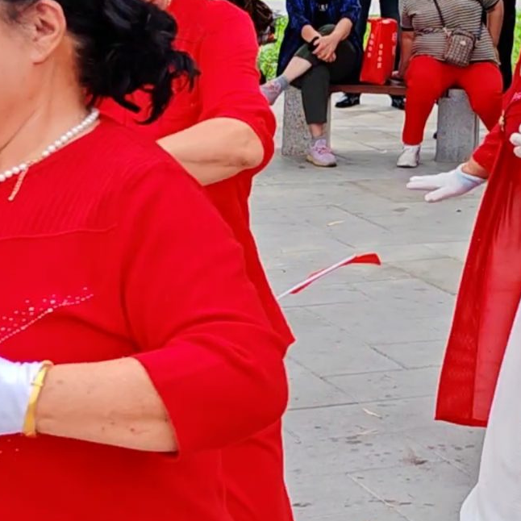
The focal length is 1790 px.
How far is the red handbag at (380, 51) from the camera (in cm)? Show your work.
Edge pixels: (385, 18), (374, 84)
Actual size ~ 40.9 cm
Apparent size = sqrt((385 - 374)**2 + (84 - 18)**2) = 67 px
Depth = focal length * actual size / apparent size = 1790 * 40.9 / 67 = 1092.7 cm
